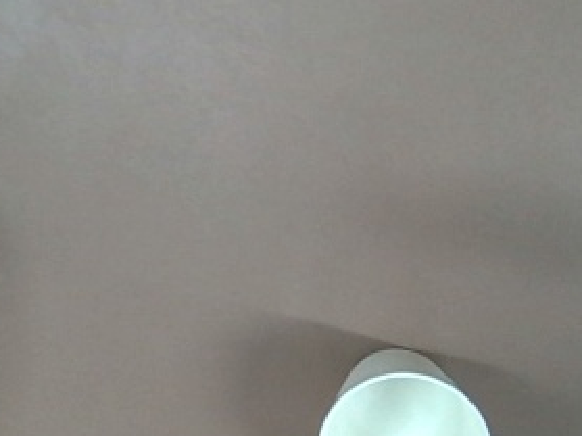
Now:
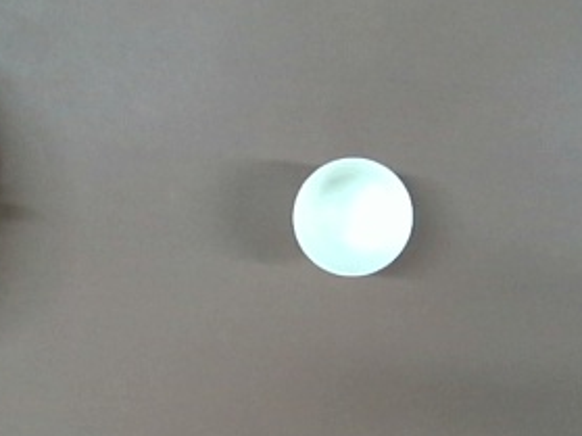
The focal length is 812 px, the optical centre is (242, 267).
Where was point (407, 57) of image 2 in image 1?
[511, 203]
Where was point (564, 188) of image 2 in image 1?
out of view
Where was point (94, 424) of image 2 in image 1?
out of view
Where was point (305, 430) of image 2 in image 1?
out of view
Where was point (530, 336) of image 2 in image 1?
out of view
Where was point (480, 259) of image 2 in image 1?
out of view
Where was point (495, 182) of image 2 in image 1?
out of view
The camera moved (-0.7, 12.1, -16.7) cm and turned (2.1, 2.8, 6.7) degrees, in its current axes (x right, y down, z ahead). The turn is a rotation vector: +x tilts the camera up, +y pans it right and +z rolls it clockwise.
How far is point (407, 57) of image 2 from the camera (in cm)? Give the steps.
In image 1: (511, 203)
Lens distortion: small
Without the rotation = (511, 203) rotated by (-2.1, -2.8, -6.7) degrees = (460, 205)
Parallax in y = 205 - 57 = 148 px
Pixels from centre = 205 - 267 = -62 px
Depth = (focal length · move down - pixels from centre · move ahead) / parallax = (812 · 12.1 - (-62) · (-16.7)) / 148 = (9825.2 - 1035.4) / 148 = 8789.8 / 148 = 59.4 cm
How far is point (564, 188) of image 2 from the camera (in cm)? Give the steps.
In image 1: out of view, so can't triangulate
Estimated depth ≈ 59.5 cm
